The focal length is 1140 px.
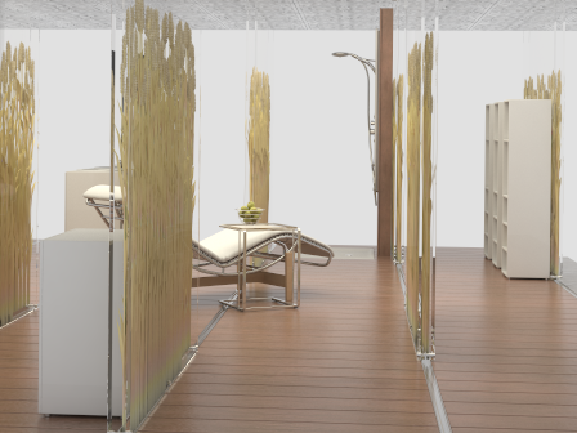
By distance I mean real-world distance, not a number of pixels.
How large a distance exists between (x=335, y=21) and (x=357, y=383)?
1139 cm

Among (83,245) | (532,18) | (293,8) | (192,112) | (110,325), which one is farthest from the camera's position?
(293,8)

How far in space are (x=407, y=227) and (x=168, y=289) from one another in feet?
8.58

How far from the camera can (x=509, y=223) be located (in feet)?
30.9

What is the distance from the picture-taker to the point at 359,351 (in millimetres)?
6274

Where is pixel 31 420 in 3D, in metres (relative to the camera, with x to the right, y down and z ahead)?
(-1.04, 0.83, 4.69)

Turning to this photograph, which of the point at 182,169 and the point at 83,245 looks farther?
the point at 182,169

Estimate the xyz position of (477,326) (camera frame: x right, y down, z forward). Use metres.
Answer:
(1.16, 0.67, 7.12)

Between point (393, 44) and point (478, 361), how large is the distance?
18.6 ft

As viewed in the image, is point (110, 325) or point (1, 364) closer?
point (110, 325)

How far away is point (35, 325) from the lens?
273 inches

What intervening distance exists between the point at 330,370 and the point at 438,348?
0.88m

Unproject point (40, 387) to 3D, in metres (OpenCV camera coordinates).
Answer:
(-1.02, 0.70, 4.73)

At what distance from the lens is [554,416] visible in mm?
4895

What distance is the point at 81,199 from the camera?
1065cm

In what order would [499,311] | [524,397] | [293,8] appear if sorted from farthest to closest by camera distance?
[293,8] > [499,311] > [524,397]

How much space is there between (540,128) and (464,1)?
15.7ft

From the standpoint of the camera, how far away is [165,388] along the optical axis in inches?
203

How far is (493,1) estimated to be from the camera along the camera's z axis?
13.7 m

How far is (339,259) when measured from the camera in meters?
10.8

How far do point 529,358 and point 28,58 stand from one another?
356cm

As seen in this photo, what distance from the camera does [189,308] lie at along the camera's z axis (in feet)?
19.2

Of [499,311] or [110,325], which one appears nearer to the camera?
[110,325]
